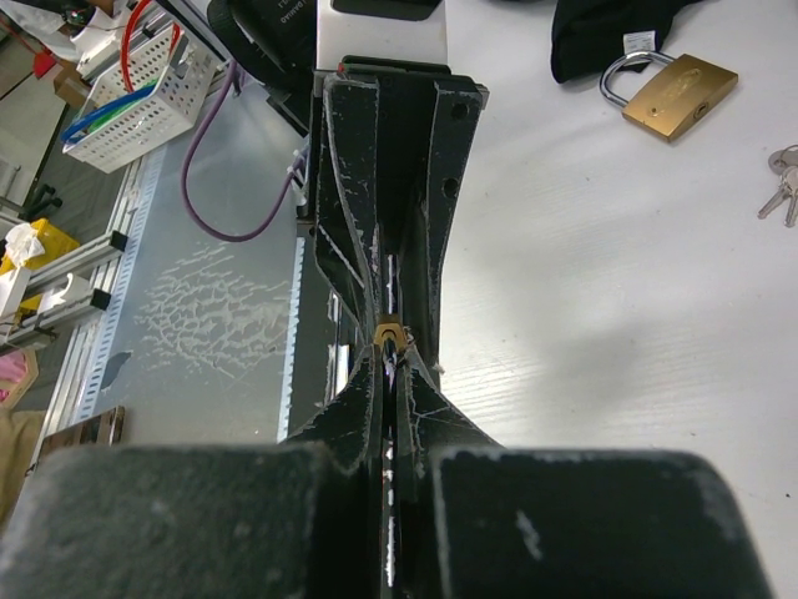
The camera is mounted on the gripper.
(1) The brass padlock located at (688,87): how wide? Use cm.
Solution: 6.8 centimeters
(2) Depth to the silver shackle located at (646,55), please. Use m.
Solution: 0.418 meters
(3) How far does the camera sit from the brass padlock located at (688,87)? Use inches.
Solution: 14.9 inches
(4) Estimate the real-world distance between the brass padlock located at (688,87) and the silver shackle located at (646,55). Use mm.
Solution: 62 millimeters
